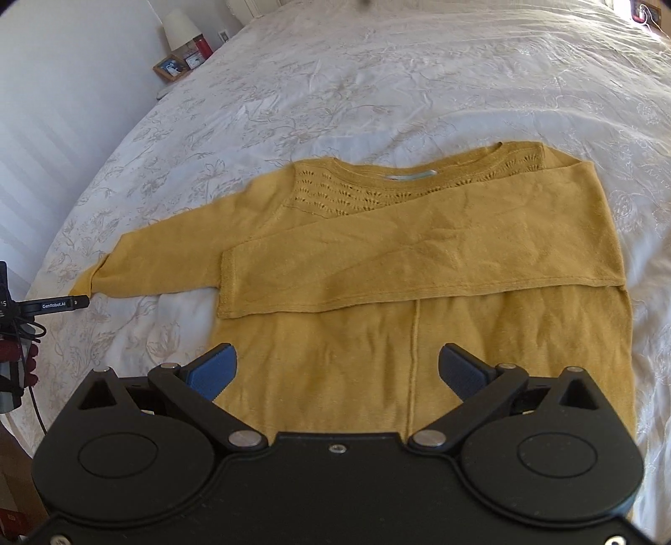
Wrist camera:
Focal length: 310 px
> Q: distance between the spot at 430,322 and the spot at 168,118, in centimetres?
86.2 centimetres
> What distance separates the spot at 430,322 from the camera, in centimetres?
22.4 centimetres
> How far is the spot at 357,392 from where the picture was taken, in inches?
8.4 inches
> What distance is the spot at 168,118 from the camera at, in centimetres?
70.5 centimetres
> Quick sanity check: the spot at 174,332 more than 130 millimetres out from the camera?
yep
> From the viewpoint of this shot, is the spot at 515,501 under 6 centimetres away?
yep
